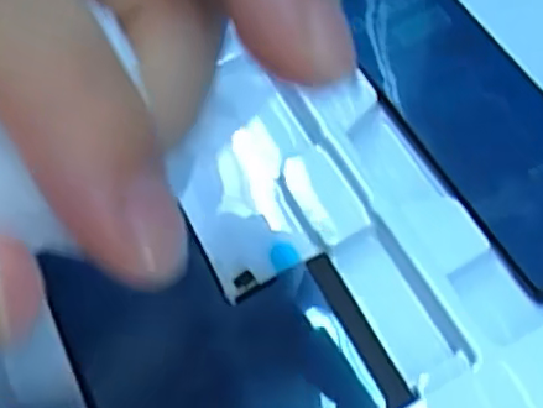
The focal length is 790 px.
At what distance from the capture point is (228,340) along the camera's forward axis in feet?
0.785

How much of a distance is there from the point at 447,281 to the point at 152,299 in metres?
0.089

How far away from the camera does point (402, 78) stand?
219 millimetres

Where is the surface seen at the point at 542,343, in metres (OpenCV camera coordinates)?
(0.061, 0.031, 0.174)

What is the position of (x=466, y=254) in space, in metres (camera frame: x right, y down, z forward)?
(0.048, 0.012, 0.191)

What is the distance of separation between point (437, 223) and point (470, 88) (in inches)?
1.69

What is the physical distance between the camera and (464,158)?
20.5cm

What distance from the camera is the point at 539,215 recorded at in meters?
0.195

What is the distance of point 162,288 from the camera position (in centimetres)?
23.0

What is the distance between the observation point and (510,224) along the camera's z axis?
19.4 cm

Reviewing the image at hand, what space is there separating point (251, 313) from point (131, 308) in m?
0.034

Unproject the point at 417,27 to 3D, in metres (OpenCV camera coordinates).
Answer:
(0.043, -0.052, 0.225)

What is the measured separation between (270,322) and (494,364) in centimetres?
7.8

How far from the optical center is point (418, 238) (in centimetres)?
19.5

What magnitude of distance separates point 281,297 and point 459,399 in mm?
68

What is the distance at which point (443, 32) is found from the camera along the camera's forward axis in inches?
8.75

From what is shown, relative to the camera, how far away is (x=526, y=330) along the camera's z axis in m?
0.177

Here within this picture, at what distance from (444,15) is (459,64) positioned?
1.8 cm
